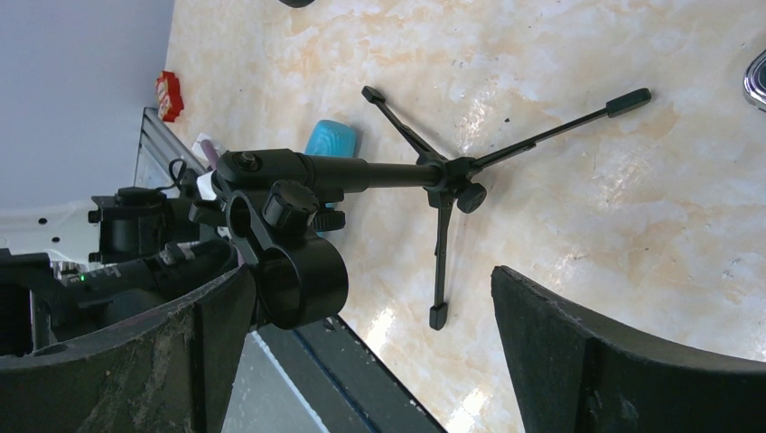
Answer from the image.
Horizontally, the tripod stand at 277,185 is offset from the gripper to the left.
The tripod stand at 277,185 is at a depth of 0.13 m.
